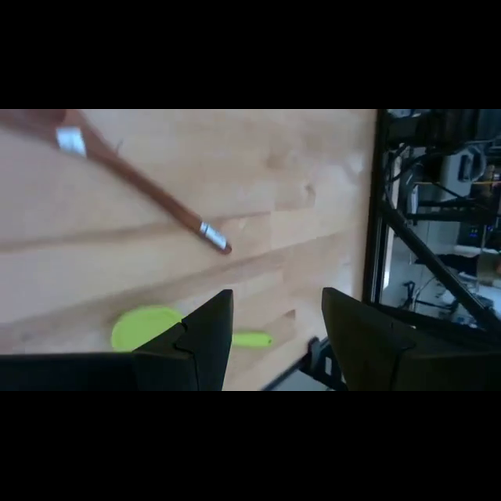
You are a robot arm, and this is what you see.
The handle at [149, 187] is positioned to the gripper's left.
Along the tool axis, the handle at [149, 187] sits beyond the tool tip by 92 millimetres.
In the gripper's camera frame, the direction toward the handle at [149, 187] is up.
